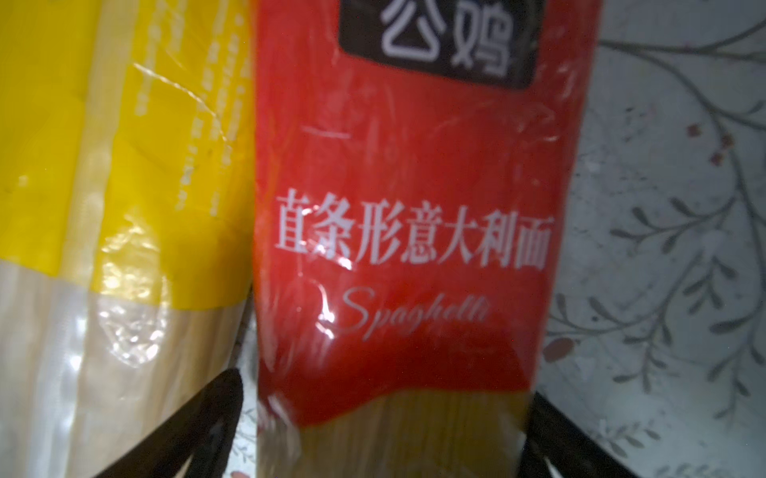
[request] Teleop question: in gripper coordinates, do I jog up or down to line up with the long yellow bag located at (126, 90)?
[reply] Up.
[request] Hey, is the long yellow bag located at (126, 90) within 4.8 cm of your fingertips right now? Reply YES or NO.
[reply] NO.
